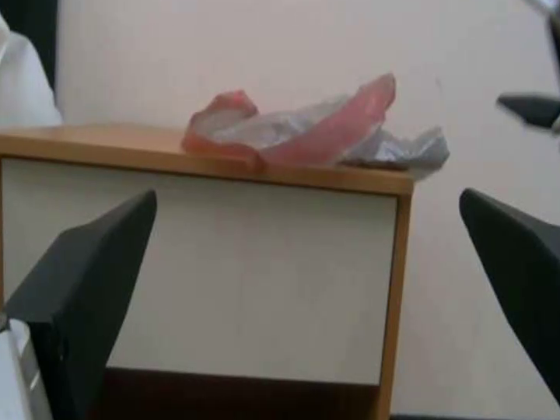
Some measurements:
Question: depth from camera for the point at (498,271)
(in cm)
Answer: ~10.2 centimeters

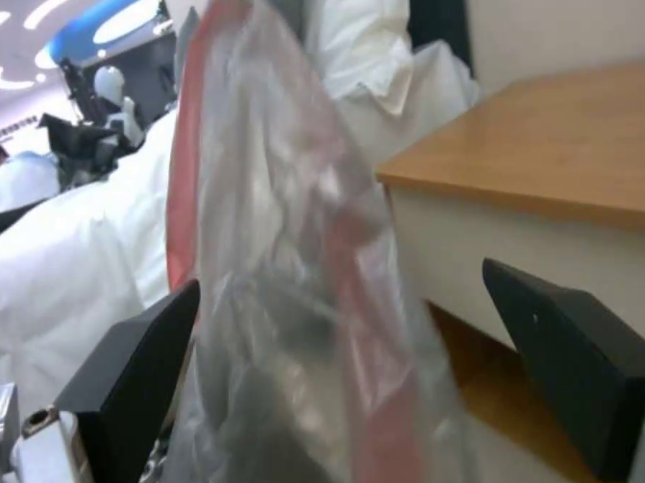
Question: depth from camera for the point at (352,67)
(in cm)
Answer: ~65.1 centimeters

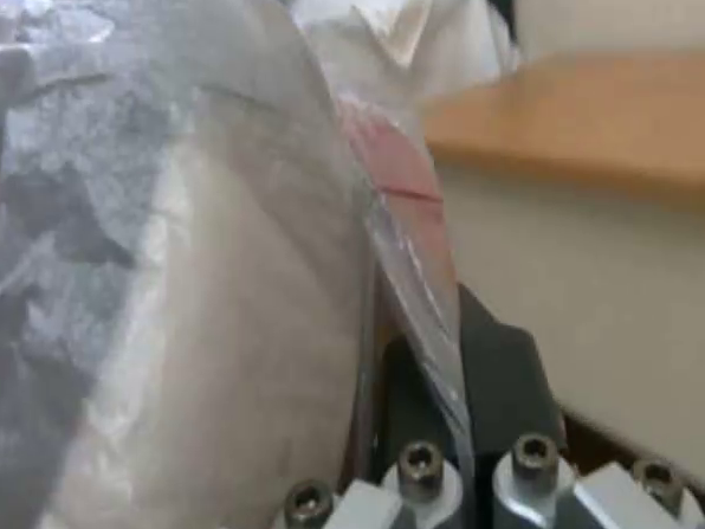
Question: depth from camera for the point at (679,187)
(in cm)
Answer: ~30.4 centimeters

